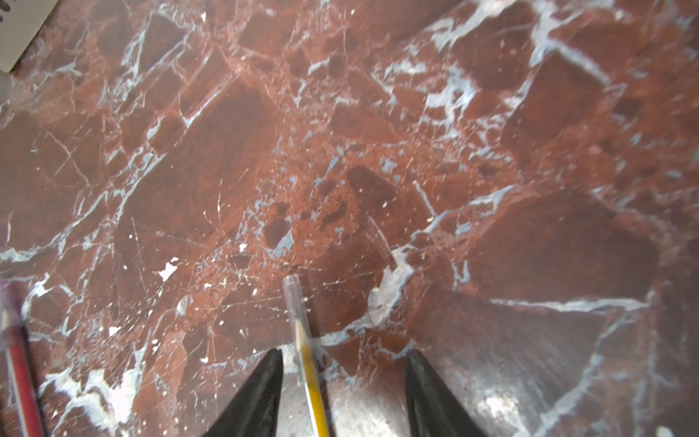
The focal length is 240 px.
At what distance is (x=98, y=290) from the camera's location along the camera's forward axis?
15.9cm

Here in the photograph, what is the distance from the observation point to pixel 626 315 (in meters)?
0.103

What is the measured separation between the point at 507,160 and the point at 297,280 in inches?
4.77

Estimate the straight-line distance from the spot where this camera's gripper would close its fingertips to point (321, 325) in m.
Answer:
0.034

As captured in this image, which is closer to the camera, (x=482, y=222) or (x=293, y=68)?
(x=482, y=222)

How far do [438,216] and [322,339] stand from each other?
83mm

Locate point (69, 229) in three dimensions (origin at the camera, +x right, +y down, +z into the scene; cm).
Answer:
(-19.1, 0.6, 17.2)

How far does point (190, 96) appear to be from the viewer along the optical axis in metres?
0.167

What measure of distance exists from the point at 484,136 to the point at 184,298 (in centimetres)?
18.6

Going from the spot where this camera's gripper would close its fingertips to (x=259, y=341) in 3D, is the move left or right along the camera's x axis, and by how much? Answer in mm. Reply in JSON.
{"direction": "left", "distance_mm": 45}

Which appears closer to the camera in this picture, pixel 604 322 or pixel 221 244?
pixel 604 322

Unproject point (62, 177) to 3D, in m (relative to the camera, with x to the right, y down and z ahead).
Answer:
(-0.206, -0.029, 0.180)

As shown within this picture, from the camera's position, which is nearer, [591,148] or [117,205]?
[591,148]

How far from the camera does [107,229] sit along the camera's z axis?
0.165 metres

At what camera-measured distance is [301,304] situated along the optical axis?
13.1 cm

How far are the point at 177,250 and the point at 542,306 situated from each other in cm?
19.6

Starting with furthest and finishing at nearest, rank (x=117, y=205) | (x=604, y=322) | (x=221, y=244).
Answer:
1. (x=117, y=205)
2. (x=221, y=244)
3. (x=604, y=322)

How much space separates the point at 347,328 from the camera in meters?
0.124

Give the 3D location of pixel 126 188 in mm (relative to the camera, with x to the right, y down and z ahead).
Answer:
(-147, -20, 167)

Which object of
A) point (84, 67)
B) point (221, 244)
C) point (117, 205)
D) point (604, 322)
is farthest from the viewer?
point (84, 67)

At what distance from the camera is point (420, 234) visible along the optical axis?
0.407ft

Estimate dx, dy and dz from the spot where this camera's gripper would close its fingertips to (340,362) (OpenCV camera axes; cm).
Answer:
(-0.2, 1.6, 2.8)

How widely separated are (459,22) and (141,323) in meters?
0.247

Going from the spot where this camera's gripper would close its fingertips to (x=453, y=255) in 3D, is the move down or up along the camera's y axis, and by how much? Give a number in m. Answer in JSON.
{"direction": "up", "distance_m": 0.035}

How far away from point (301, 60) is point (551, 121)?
0.140m

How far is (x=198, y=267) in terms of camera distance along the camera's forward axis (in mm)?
147

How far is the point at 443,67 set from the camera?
13.4cm
